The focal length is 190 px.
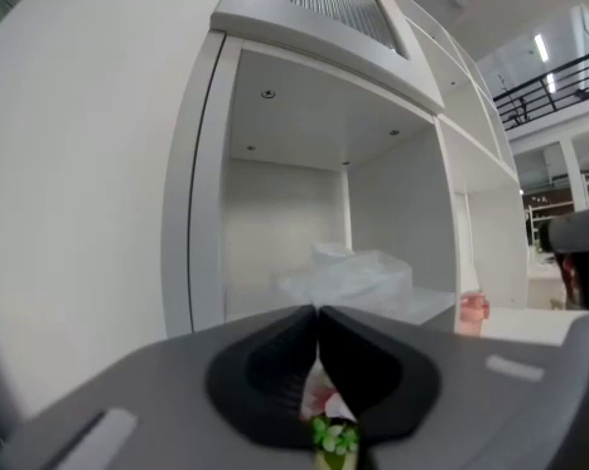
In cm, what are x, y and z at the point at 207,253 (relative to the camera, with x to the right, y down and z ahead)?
(-4.9, 1.1, 10.4)

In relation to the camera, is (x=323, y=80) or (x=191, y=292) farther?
(x=323, y=80)

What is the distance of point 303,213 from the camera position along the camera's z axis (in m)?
0.389

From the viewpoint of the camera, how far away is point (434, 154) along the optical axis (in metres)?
0.204

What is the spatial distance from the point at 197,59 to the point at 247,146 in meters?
0.187

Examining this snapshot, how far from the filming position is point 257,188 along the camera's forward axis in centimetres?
35.7

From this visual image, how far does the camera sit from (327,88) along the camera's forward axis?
0.159 meters

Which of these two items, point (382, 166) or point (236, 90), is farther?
point (382, 166)

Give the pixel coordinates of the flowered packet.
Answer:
[331,425]

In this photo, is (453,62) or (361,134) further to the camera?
(453,62)

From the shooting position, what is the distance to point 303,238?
0.387m

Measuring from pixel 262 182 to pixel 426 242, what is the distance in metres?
0.302

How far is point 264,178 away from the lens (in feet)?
1.185

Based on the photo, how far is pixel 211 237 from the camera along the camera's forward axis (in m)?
0.104

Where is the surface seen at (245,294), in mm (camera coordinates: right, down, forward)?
(-91, 111, 348)

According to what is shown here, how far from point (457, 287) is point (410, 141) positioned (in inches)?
8.62

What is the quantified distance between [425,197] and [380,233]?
110 millimetres

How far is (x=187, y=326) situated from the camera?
0.328ft
